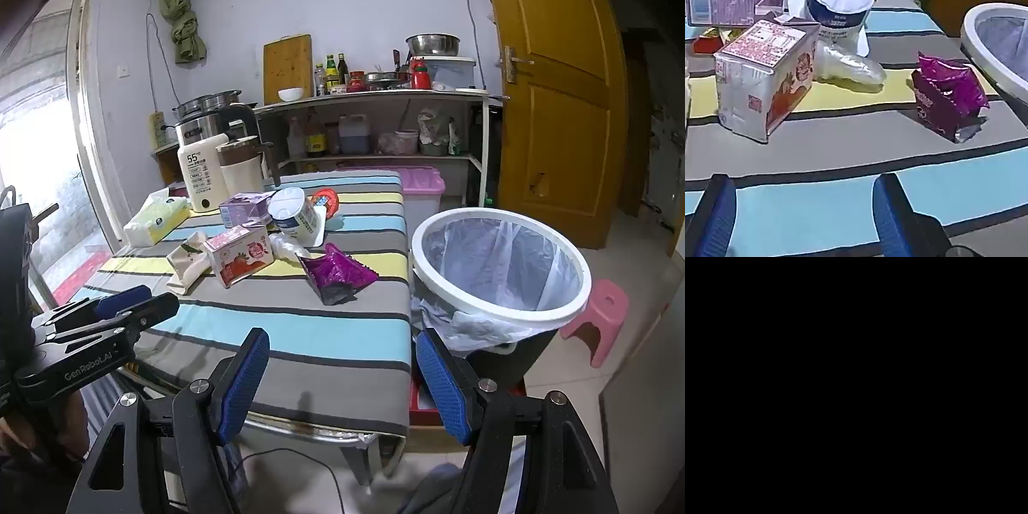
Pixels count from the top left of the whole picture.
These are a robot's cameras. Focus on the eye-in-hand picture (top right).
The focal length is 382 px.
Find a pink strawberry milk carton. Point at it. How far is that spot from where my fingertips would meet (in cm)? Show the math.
Where the fingertips would meet: at (805, 182), depth ≈ 13.1 cm
Pink strawberry milk carton: at (764, 77), depth ≈ 19.7 cm
Ahead = object depth - fingertip depth = 19.7 - 13.1 = 6.6 cm
Right of the fingertips ≈ -2.1 cm
Down from the fingertips ≈ -3.7 cm
Distance = √(ahead² + right² + down²) = √(6.6² + (-2.1)² + (-3.7)²) = 7.9 cm
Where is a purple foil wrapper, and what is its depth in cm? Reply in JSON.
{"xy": [947, 93], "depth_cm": 22.8}
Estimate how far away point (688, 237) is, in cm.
8.5
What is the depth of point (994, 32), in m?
0.445
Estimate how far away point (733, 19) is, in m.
0.267
